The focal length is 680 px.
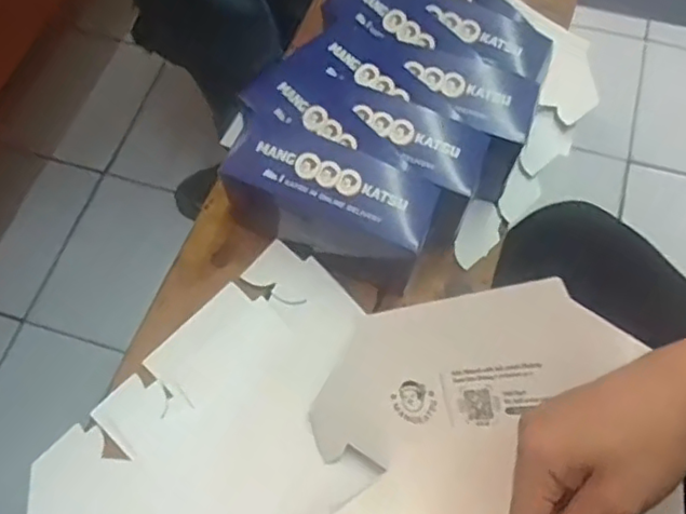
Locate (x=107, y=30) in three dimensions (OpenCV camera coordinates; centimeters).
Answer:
(-45.2, -43.4, 129.4)

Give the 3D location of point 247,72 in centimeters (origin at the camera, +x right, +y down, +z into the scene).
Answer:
(-12.7, -24.6, 90.3)

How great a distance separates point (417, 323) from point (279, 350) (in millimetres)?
152

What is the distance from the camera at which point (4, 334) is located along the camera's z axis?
3.636 ft

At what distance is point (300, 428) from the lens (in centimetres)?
59.2

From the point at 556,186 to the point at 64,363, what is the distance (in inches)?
37.10

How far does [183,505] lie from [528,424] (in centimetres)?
32.0

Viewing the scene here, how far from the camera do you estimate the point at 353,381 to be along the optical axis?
553 millimetres

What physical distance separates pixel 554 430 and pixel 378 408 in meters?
0.20

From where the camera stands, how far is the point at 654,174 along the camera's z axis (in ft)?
4.19

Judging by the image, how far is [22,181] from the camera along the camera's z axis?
1272mm

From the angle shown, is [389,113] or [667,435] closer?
[667,435]

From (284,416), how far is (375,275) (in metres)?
0.15

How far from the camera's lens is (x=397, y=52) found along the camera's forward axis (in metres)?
0.60

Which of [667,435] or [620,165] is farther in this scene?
[620,165]

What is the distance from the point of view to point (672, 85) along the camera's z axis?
55.97 inches

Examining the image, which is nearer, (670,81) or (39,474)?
(39,474)

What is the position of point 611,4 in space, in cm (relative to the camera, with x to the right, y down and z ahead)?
(62.1, -58.3, 157.5)

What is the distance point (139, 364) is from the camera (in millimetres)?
604

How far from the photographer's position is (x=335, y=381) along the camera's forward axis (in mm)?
560

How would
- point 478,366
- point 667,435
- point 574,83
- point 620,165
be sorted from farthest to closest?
point 620,165
point 574,83
point 478,366
point 667,435

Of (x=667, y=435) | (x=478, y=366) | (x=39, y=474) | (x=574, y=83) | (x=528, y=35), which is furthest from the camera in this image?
(x=574, y=83)

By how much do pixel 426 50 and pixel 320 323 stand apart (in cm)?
26.2
